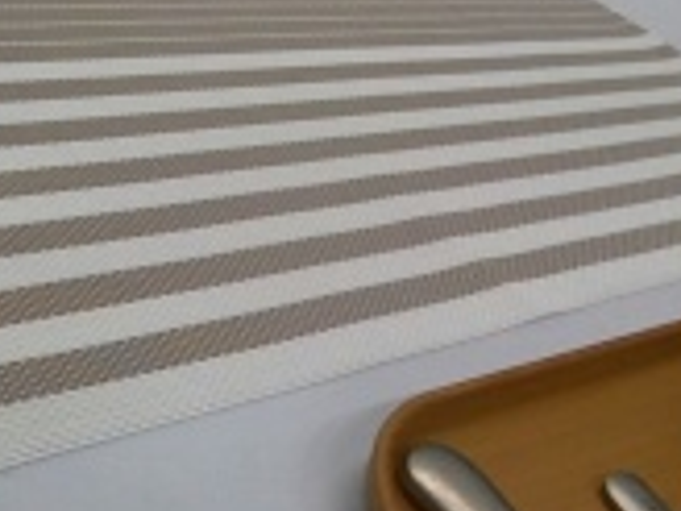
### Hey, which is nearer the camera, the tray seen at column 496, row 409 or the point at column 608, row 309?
The tray seen at column 496, row 409 sits closer.

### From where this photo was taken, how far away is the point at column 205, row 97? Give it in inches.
The depth is 12.2 inches.

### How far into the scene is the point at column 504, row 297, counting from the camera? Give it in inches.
Close to 11.1 inches.

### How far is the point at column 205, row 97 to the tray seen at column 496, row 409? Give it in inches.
Looks like 5.8 inches.

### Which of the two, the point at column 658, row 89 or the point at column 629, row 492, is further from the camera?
It's the point at column 658, row 89.

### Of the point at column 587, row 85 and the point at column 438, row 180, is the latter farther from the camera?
No.

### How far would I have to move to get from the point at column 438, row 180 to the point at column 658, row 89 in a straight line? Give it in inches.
Best guess: 7.4 inches.

